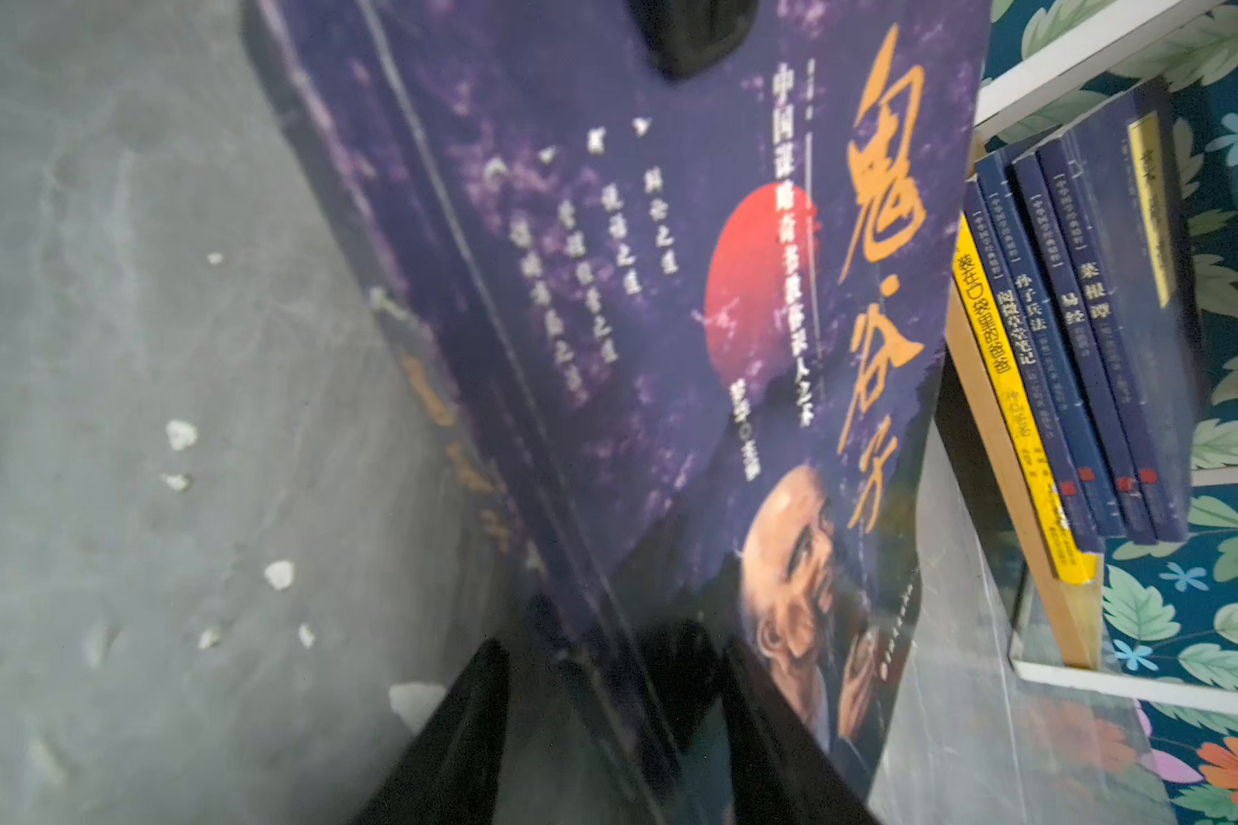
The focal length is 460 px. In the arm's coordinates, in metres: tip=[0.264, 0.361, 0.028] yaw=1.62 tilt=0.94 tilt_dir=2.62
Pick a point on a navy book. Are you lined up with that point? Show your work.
Navy book: at (1107, 159)
Going straight down, the gripper lands at: (551, 646)
Gap right in the picture ≈ 0.236 m
Gap up in the picture ≈ 0.182 m
Picture right, in the arm's axes = (cos(yaw), sin(yaw)) = (cos(1.62), sin(1.62)) = (-0.049, 0.999)
Picture up, in the arm's axes = (-sin(yaw), cos(yaw)) = (-0.999, -0.049)
Move = gap right × picture right + gap up × picture up = 0.236 × (-0.049, 0.999) + 0.182 × (-0.999, -0.049) = (-0.193, 0.227) m
Goal = tip + move = (0.264, 0.361) + (-0.193, 0.227) = (0.071, 0.588) m
Distance to move = √((-0.193)² + 0.227²) = 0.298 m
Lined up (within 0.02 m)? 0.298 ≥ 0.02, so no
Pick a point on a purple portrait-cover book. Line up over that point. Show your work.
Purple portrait-cover book: at (653, 262)
Going straight down, the gripper lands at: (551, 646)
Gap right in the picture ≈ -0.016 m (measured in the arm's xy plane; from this camera angle, the point appears right of the landing spot)
Gap up in the picture ≈ 0.063 m
Picture right, in the arm's axes = (cos(yaw), sin(yaw)) = (cos(1.62), sin(1.62)) = (-0.049, 0.999)
Picture up, in the arm's axes = (-sin(yaw), cos(yaw)) = (-0.999, -0.049)
Move = gap right × picture right + gap up × picture up = -0.016 × (-0.049, 0.999) + 0.063 × (-0.999, -0.049) = (-0.062, -0.019) m
Goal = tip + move = (0.264, 0.361) + (-0.062, -0.019) = (0.202, 0.342) m
Distance to move = √((-0.062)² + (-0.019)²) = 0.065 m
Lined up before the move (within 0.02 m)? 0.065 ≥ 0.02, so no
